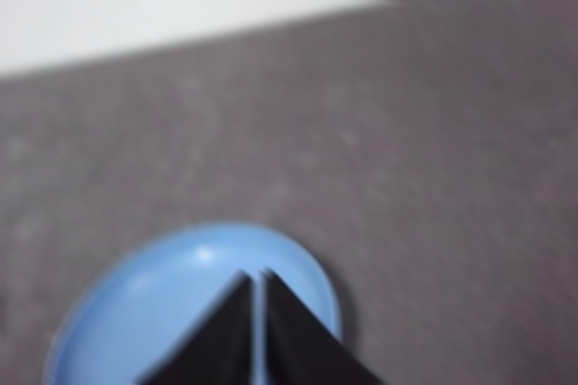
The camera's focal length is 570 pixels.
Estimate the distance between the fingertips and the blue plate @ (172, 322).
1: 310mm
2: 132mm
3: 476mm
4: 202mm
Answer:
1
